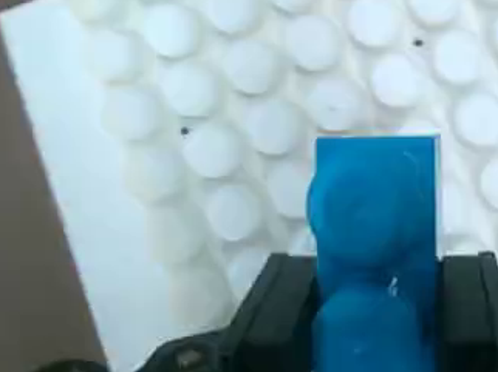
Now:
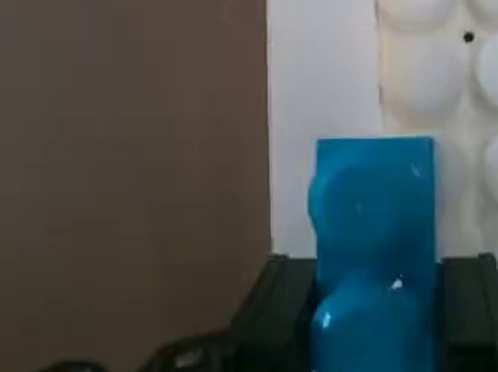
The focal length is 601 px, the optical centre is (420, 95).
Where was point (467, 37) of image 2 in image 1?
[184, 133]
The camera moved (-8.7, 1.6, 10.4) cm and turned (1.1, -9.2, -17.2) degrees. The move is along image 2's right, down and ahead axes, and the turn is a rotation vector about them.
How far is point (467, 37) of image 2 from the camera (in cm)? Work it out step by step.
In image 1: (184, 133)
Lens distortion: small
Corrected for the turn = (184, 133) rotated by (-1.1, 9.2, 17.2) degrees = (286, 88)
Parallax in x = 286 − 467 = -181 px
Pixels from centre = 286 − 420 = -134 px
Depth = (focal length × move right − pixels from centre × move ahead) / parallax = (601 × (-8.7) − (-134) × 10.4) / (-181) = (-5228.7 − (-1393.6)) / (-181) = -3835.1 / (-181) = 21.2 cm
